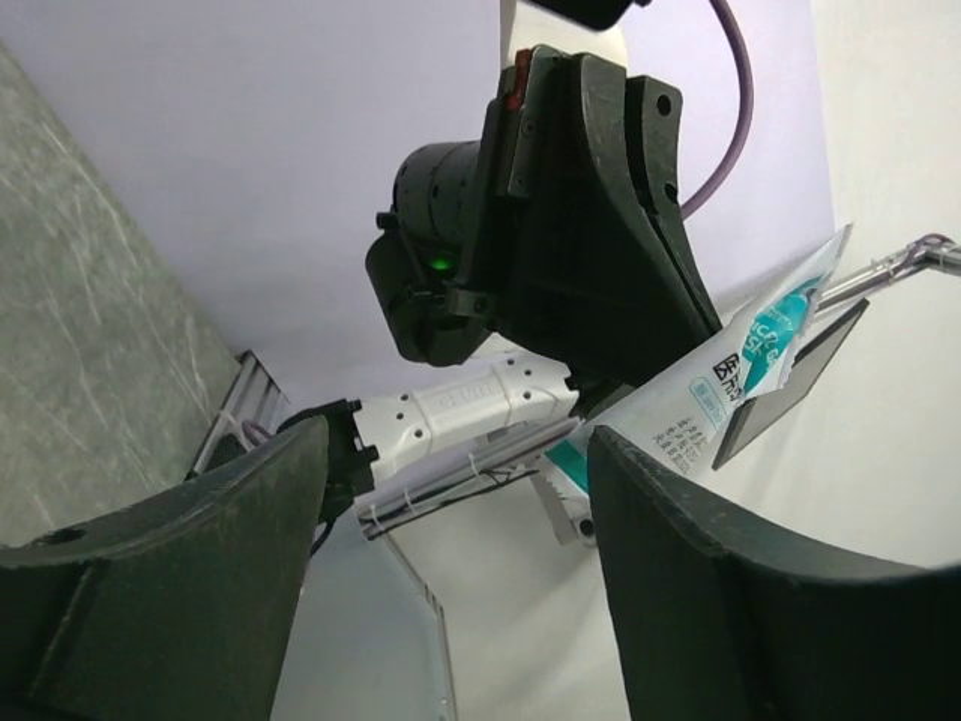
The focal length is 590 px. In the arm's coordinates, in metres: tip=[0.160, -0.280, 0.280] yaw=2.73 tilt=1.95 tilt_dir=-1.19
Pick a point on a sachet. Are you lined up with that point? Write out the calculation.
Sachet: at (759, 353)
Spot straight below the gripper: left of the image
Gap right in the image ≈ 0.019 m
Gap up in the image ≈ -0.001 m
Image right, in the arm's axes = (cos(yaw), sin(yaw)) = (cos(2.73), sin(2.73)) = (-0.916, 0.400)
Image up, in the arm's axes = (-sin(yaw), cos(yaw)) = (-0.400, -0.916)
Move = gap right × image right + gap up × image up = 0.019 × (-0.916, 0.400) + (-0.001) × (-0.400, -0.916) = (-0.017, 0.009) m
New position = tip + move = (0.160, -0.280) + (-0.017, 0.009) = (0.143, -0.271) m
Length of the move = √((-0.017)² + 0.009²) = 0.019 m
Lined up (within 0.02 m)? 0.019 < 0.02, so yes
